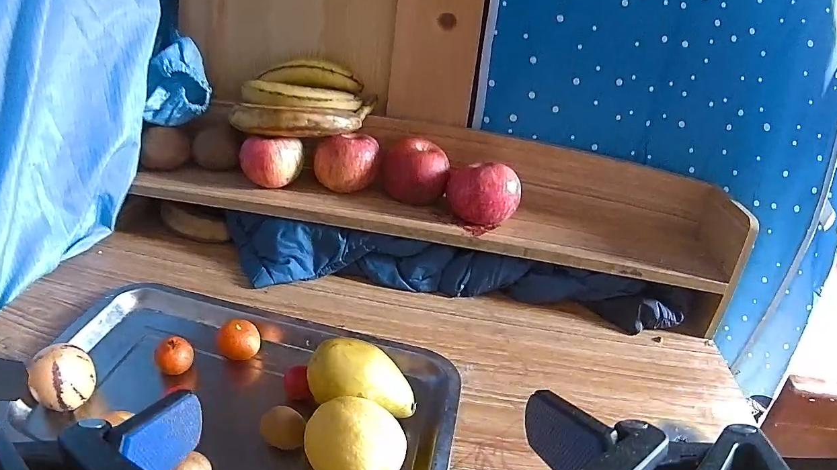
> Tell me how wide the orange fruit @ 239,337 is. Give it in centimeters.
Approx. 3.4 cm
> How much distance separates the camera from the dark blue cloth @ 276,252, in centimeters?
Approx. 46.9 cm
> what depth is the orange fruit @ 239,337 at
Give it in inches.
Approx. 14.3 in
